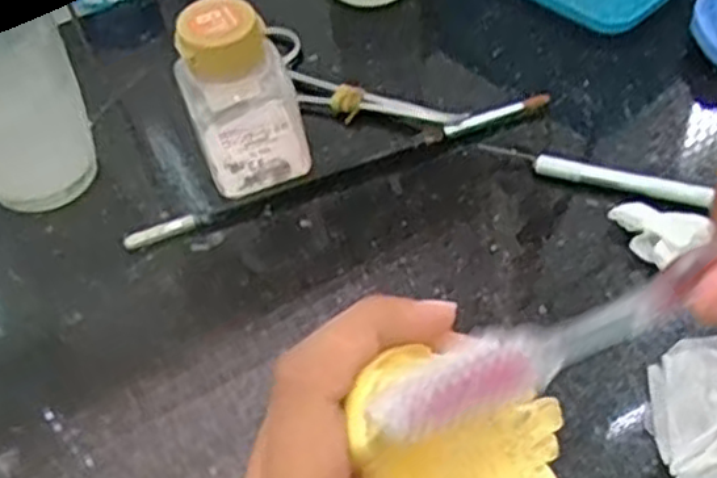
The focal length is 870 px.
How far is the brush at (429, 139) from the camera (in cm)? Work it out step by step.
Edge pixels: (124, 242), (549, 96)
Actual size parallel to the image plane ≈ 19.3 cm
Size in pixels = √((549 - 124)² + (242 - 96)²) = 449 px
Depth = focal length · actual size / size in pixels = 870 · 19.3 / 449 = 37.4 cm
